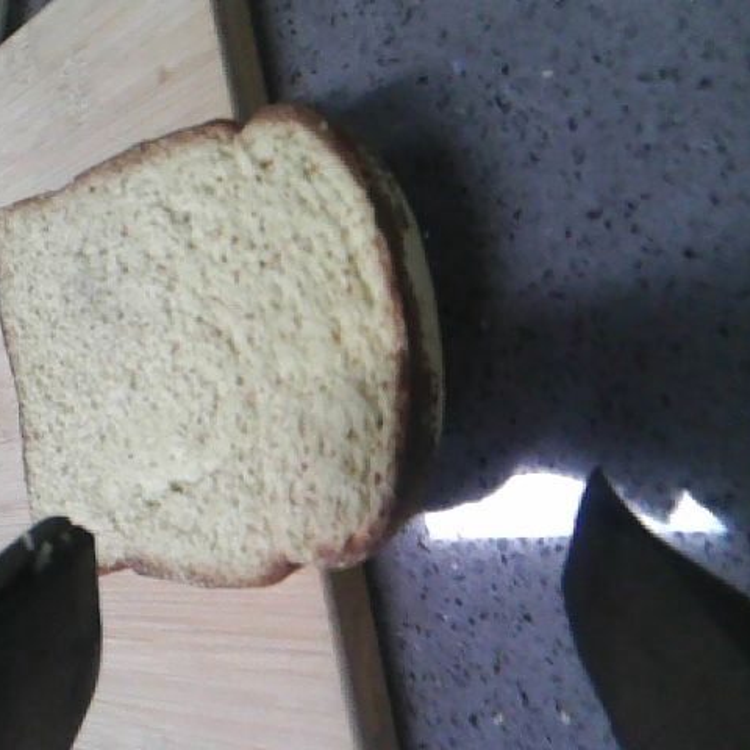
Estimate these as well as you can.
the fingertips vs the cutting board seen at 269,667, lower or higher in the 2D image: higher
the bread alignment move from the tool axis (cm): left: 2.5, then up: 1.5
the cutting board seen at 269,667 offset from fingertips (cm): left: 1.5, then down: 7.9, then forward: 6.6
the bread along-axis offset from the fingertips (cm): 7.8
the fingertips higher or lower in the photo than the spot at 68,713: higher
